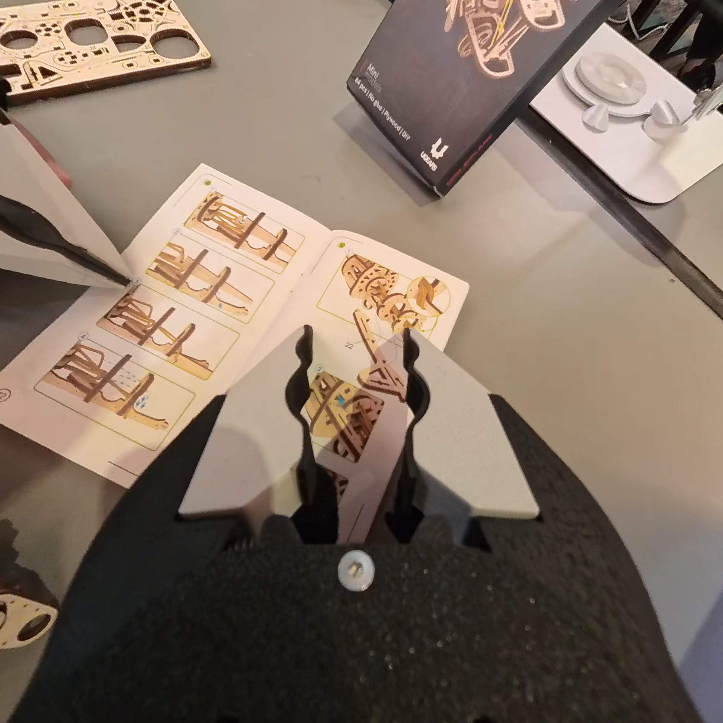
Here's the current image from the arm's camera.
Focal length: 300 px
Work out which of the white paper instruction booklet located at 219,313 and the spot at 188,79 is closer to the camera.
Options: the spot at 188,79 | the white paper instruction booklet located at 219,313

the white paper instruction booklet located at 219,313

Work out which of the grey table located at 547,371 and the spot at 528,510 is closer to the camera.
Options: the grey table located at 547,371 | the spot at 528,510

the spot at 528,510

Work out which of the spot at 200,285 and the spot at 339,476 is closer to the camera.
Options: the spot at 339,476 | the spot at 200,285

the spot at 339,476

Work out which of the spot at 51,288 and the spot at 112,466 is closer to the camera.
Options: the spot at 112,466 | the spot at 51,288

the spot at 112,466

